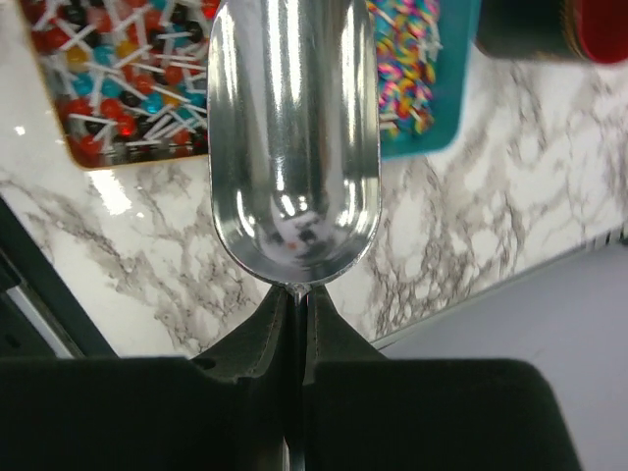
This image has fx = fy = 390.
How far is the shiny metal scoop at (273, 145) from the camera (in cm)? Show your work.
Actual span ≈ 5.3 cm
Edge pixels: (210, 148), (378, 142)
Span in the image = sqrt((378 - 210)^2 + (148 - 142)^2) = 168 px
Depth = focal length * actual span / span in the image = 390 * 5.3 / 168 = 12.3 cm
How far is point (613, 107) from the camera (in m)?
0.457
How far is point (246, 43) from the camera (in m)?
0.111
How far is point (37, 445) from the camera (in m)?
0.030
